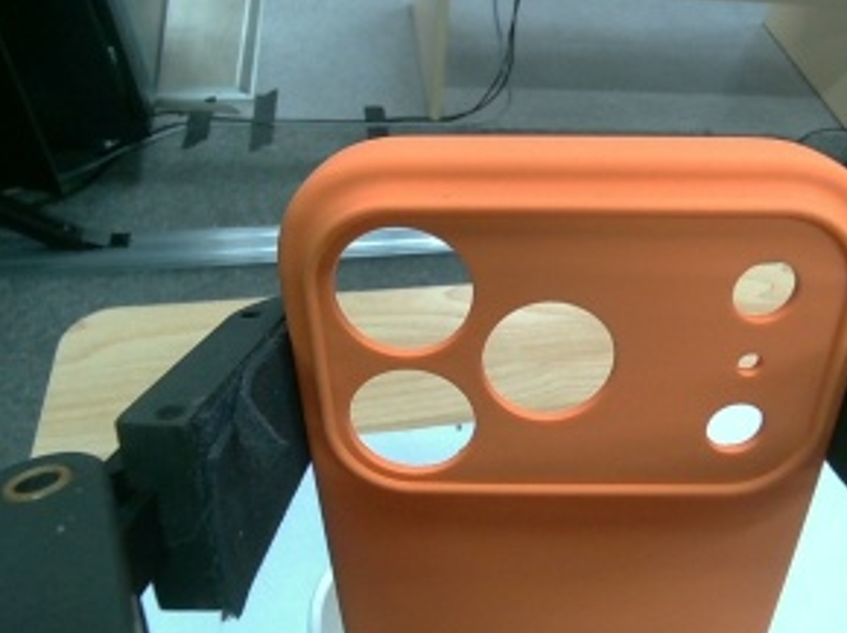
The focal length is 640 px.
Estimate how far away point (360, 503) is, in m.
0.091
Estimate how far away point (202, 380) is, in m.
0.072
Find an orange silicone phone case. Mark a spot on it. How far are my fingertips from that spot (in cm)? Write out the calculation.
Where the fingertips would meet: at (553, 332), depth ~ 11.2 cm
Orange silicone phone case: at (585, 546), depth ~ 9.4 cm
Ahead = object depth - fingertip depth = 9.4 - 11.2 = -1.8 cm
Right of the fingertips ~ 0.3 cm
Down from the fingertips ~ 3.2 cm
Total distance = sqrt(ahead**2 + right**2 + down**2) = sqrt((-1.8)**2 + 0.3**2 + 3.2**2) = 3.7 cm
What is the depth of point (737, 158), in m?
0.072
